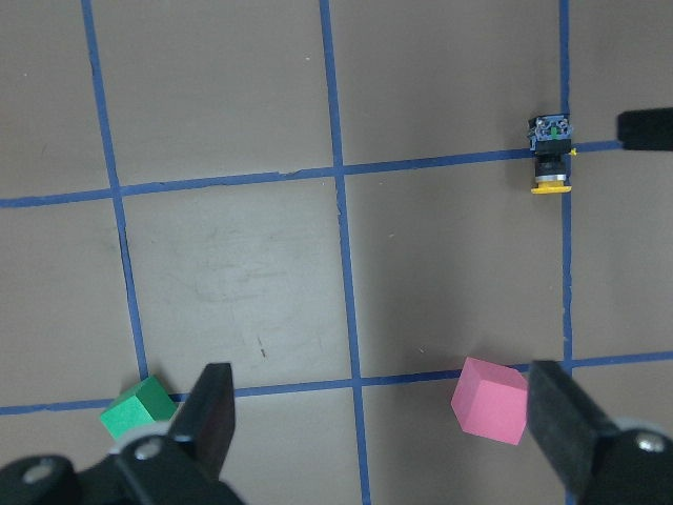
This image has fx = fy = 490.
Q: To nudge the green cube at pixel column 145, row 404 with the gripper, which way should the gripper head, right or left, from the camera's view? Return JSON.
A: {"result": "left"}
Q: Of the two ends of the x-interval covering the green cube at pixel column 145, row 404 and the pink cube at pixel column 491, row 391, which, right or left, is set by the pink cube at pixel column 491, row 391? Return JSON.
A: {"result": "right"}
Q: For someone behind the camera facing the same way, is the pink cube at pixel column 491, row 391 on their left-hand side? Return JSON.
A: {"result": "no"}
